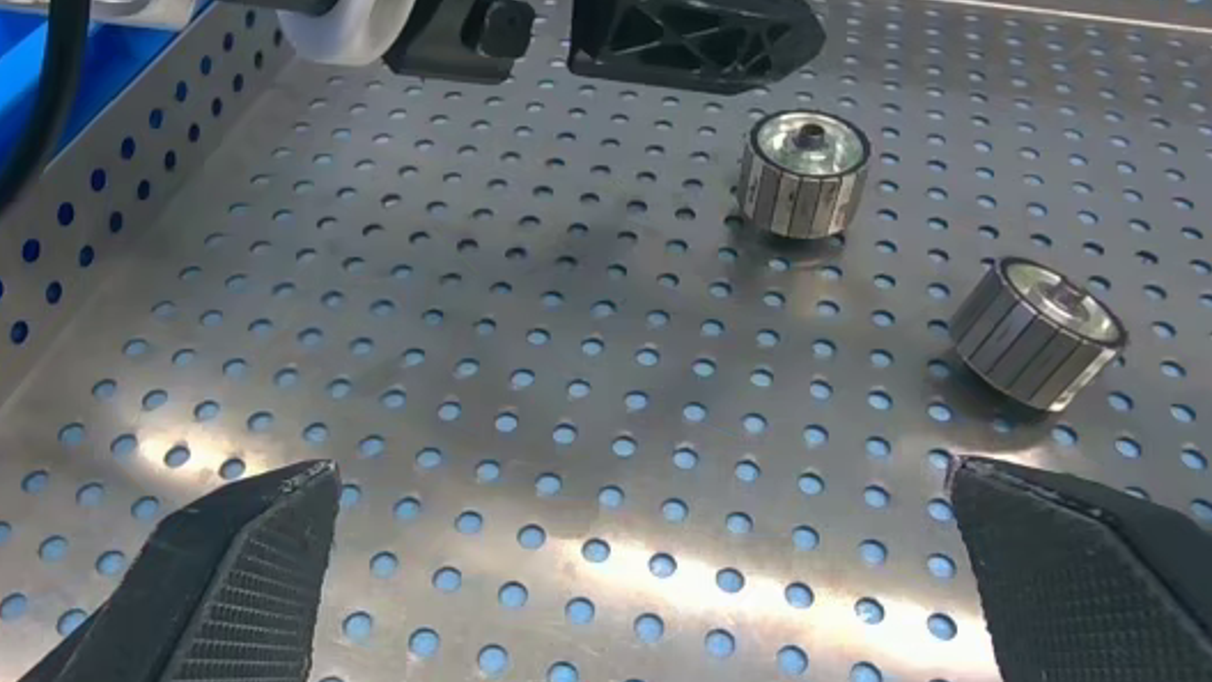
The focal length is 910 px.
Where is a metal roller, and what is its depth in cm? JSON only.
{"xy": [1029, 329], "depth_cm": 23.0}
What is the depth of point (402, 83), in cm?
35.7
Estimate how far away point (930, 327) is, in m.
0.273
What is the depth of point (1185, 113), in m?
0.343
